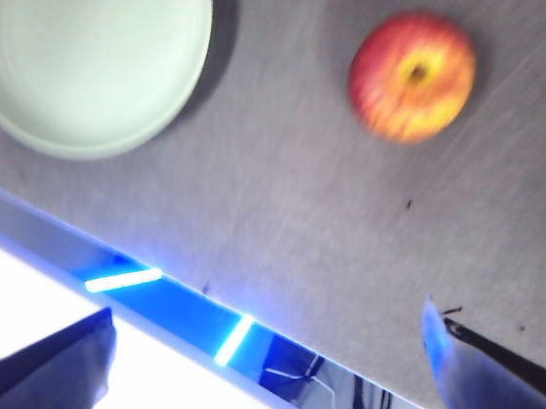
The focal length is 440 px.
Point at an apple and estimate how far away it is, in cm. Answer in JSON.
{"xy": [411, 71], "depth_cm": 25.0}
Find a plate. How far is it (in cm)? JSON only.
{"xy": [83, 79], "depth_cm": 33.7}
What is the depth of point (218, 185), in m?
0.336
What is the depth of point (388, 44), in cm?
25.0
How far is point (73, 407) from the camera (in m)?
0.105
